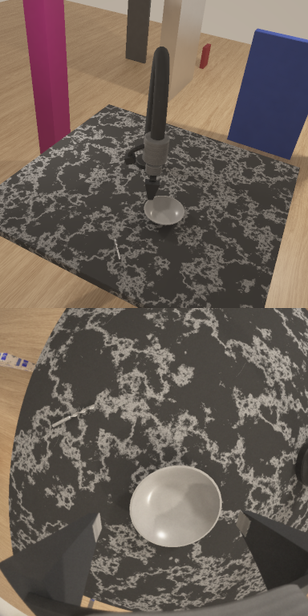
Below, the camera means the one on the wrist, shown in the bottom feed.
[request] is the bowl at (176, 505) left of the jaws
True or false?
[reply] False
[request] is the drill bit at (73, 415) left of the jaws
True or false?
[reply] True
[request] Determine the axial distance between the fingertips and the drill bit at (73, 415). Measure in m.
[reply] Approximately 0.14 m.
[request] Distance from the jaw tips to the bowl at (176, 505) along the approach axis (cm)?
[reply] Approx. 14 cm.
